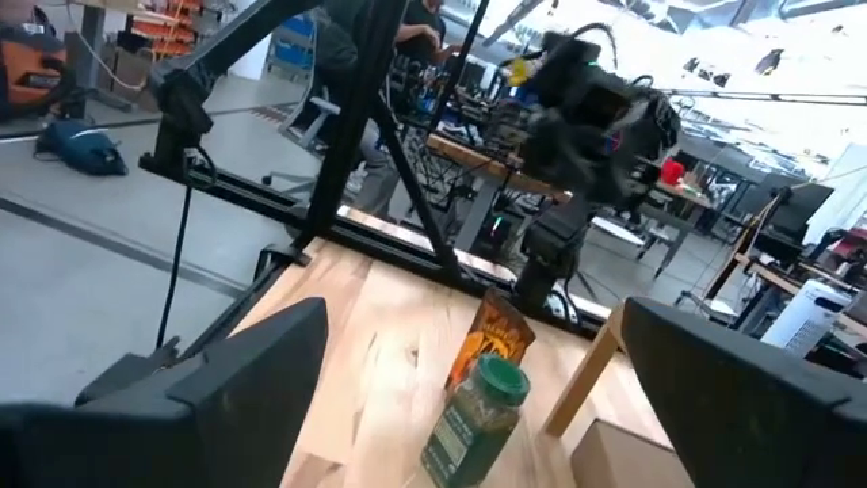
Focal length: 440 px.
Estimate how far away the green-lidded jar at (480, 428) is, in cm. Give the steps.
Real size: about 5.2 cm
Endpoints: (444, 407), (505, 442)
Size in pixels = sqrt((505 - 444)^2 + (442 - 407)^2) = 70 px
Distance = focal length * real size / size in pixels = 440 * 5.2 / 70 = 32.7 cm
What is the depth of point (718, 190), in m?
4.283
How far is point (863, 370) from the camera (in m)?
2.150
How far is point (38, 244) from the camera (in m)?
1.492
